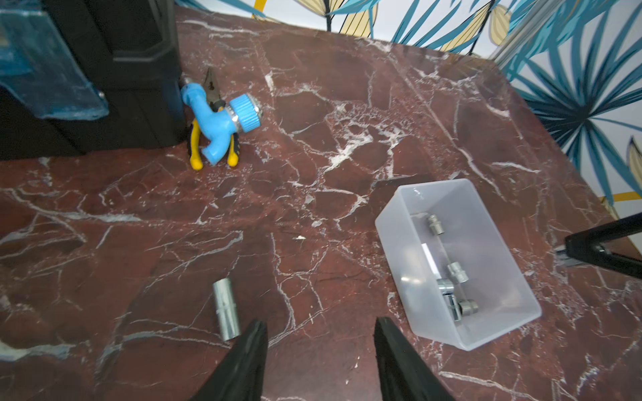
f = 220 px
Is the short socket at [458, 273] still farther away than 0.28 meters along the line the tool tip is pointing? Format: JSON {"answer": false}
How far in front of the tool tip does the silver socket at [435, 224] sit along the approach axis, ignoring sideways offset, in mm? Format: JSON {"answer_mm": 195}
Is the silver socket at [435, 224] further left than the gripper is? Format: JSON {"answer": false}
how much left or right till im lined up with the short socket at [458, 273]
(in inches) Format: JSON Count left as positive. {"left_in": -6.7}
